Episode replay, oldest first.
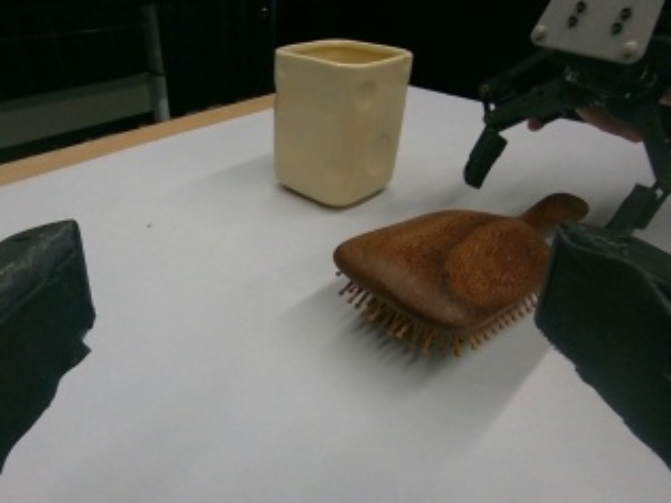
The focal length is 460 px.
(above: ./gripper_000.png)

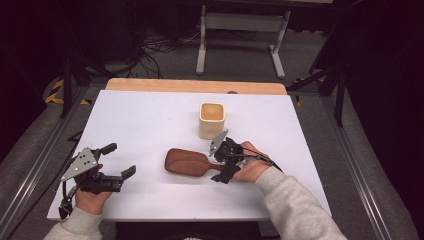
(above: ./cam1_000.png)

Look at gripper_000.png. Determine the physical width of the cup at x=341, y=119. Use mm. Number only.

98

